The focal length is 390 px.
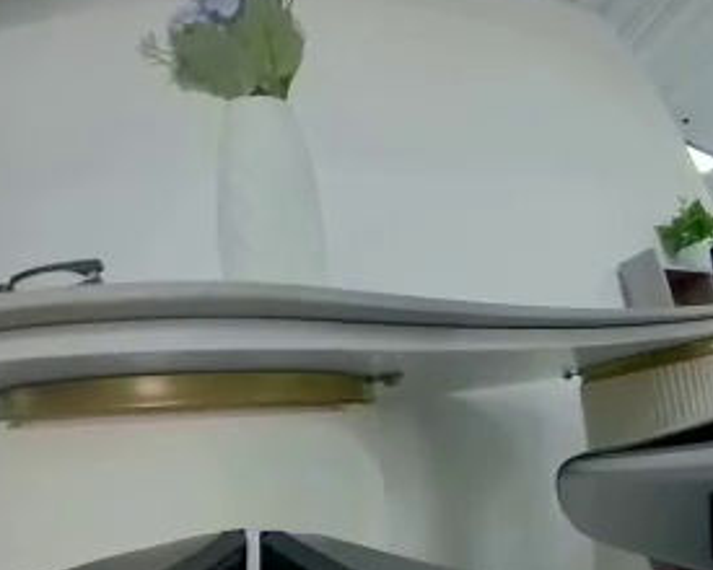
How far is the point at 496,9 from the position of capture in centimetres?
152.8

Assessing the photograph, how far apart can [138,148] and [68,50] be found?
51.8 centimetres

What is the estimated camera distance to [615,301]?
3.586 ft

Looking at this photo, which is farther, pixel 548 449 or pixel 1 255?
pixel 548 449

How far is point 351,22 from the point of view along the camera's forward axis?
1224 mm

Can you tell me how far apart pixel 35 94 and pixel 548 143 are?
1.556 metres

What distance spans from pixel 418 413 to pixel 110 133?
3.267 ft

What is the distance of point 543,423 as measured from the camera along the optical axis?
0.884m

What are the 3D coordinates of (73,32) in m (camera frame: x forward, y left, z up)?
(0.944, 0.839, 0.855)

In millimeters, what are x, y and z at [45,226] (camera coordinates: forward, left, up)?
(711, 693, 156)

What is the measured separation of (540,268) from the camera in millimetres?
1041

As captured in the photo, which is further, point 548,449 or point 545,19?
point 545,19

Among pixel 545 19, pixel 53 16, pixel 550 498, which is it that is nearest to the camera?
pixel 550 498

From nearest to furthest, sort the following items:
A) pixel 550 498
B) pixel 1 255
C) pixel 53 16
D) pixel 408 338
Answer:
pixel 408 338, pixel 1 255, pixel 550 498, pixel 53 16

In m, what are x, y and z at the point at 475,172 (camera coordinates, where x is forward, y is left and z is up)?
(1.096, -0.333, 0.311)

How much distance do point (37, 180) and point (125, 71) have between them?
0.418m

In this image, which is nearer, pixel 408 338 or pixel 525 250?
pixel 408 338

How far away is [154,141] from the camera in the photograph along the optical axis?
2.839 ft

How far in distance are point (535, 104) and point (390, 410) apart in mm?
1160

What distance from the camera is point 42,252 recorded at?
2.263ft

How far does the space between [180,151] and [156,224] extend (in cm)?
21.1

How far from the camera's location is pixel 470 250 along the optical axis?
99.0 centimetres

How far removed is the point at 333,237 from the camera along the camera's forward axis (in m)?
0.896
